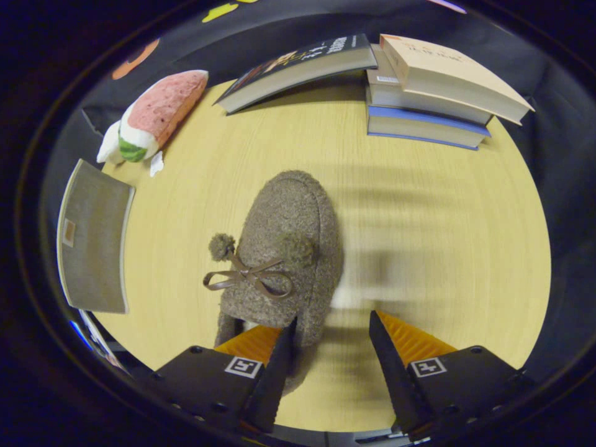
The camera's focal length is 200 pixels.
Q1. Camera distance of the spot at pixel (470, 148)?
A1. 0.183 m

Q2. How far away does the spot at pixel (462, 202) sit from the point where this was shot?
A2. 0.171 m

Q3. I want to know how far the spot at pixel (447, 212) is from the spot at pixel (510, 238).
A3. 0.111 m

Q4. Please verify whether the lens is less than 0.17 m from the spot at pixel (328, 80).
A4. no

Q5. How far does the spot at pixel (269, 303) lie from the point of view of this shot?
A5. 0.118 m

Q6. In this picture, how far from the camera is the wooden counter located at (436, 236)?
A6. 0.167 m

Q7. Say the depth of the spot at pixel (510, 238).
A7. 0.140 m

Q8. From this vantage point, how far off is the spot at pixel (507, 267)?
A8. 0.130 m

